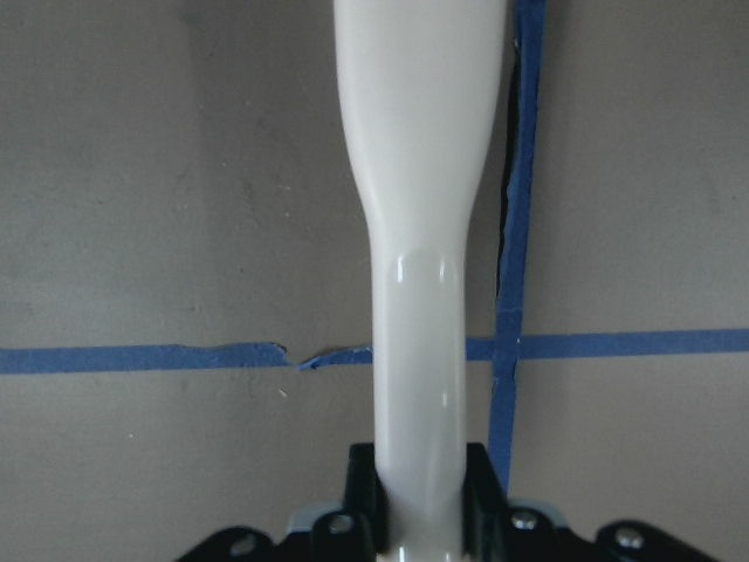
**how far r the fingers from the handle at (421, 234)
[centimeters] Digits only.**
8

